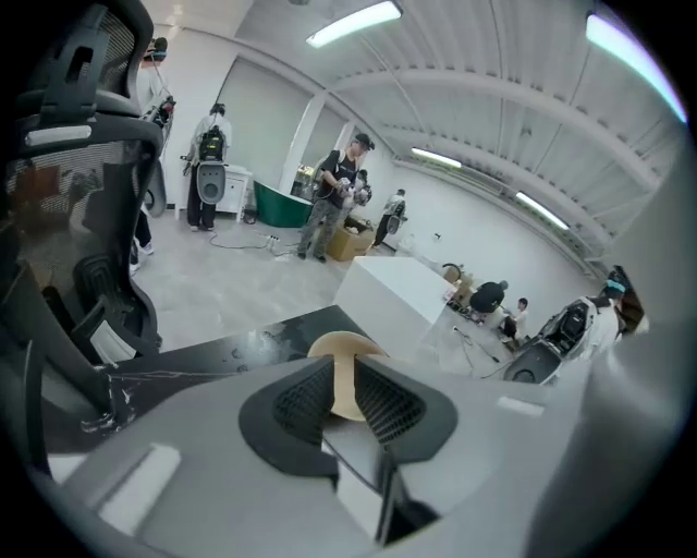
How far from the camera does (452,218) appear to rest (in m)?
3.540

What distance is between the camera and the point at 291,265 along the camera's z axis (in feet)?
6.267

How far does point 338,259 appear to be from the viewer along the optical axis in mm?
2519

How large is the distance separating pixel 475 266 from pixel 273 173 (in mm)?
4934

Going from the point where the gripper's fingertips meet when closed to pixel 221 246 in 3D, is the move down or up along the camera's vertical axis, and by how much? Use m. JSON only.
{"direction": "up", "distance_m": 0.377}

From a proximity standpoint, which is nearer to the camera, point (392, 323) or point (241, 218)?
point (392, 323)

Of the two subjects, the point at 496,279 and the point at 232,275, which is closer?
the point at 232,275

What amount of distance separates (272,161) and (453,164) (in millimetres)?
3642

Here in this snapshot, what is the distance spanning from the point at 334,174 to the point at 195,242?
1.764 metres

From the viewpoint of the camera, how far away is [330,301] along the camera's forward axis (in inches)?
64.83

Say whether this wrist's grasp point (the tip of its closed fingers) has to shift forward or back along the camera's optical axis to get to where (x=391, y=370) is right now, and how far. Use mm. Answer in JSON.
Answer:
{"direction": "back", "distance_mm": 29}

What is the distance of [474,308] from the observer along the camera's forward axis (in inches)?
108.94

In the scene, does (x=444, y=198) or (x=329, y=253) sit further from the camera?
(x=444, y=198)

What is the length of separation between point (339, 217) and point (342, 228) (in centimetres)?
49.0

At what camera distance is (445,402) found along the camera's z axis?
0.049 m

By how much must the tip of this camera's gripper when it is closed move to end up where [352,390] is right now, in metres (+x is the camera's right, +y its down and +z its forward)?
(0.004, 0.108, 0.091)

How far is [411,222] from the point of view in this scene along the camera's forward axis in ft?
13.653

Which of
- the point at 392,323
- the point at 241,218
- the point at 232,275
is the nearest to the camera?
the point at 392,323

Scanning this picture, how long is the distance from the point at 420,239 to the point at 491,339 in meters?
2.868

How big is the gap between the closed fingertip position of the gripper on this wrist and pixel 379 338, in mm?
1150

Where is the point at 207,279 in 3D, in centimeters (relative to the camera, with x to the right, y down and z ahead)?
(-116.8, 3.8, 117.6)

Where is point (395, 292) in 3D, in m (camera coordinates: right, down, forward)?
(0.331, 0.111, 1.012)

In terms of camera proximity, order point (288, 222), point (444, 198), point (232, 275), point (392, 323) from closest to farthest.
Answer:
point (392, 323), point (232, 275), point (288, 222), point (444, 198)

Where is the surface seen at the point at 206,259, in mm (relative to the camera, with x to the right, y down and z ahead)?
(-1357, -150, 1347)

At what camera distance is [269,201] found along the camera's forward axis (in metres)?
2.365

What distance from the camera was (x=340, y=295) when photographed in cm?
138.4

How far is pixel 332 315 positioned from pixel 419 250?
14.314ft
